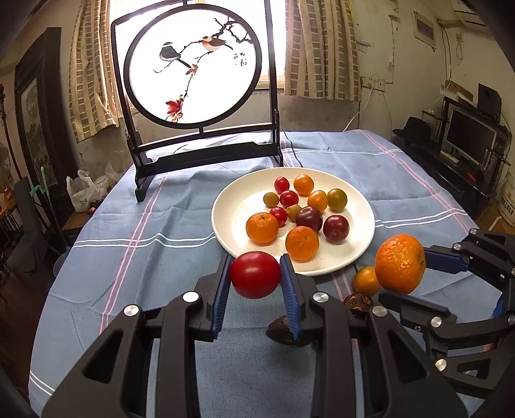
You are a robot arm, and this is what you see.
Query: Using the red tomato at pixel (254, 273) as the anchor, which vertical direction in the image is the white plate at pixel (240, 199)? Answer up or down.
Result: Up.
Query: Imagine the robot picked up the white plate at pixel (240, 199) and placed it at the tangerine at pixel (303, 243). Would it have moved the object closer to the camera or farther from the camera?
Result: Closer.
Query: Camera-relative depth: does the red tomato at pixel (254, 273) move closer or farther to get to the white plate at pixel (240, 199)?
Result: Farther.
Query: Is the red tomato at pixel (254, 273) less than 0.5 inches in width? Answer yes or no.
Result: No.
